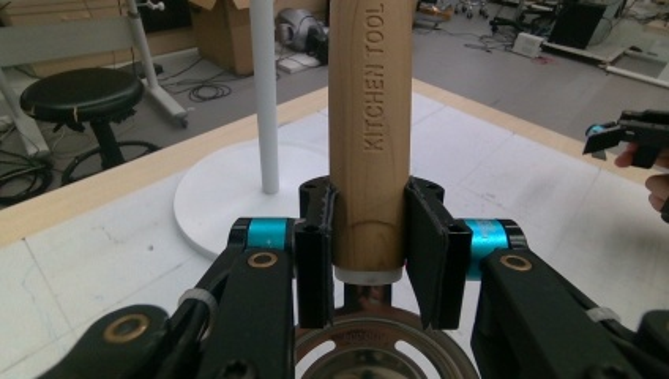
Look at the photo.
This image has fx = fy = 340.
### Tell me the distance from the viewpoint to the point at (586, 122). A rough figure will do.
201 cm

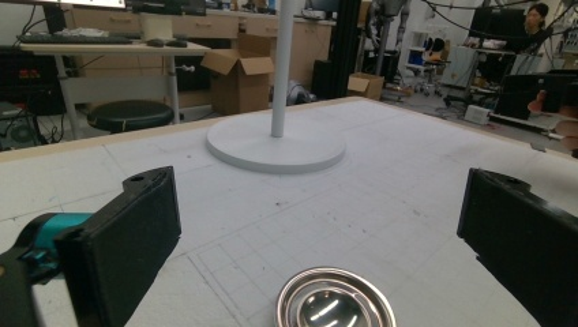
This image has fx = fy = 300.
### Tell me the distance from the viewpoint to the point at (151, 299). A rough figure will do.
19 cm

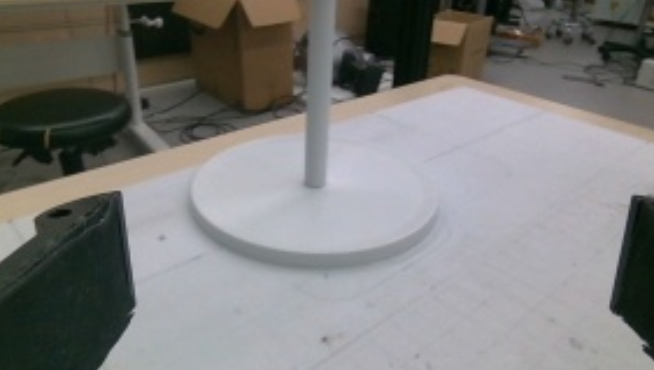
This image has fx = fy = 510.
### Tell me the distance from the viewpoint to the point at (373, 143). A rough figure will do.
55 cm

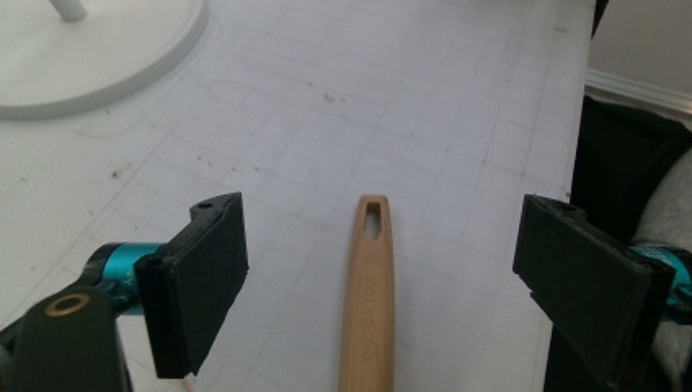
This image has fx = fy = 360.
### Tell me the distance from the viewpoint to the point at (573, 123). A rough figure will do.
23 cm

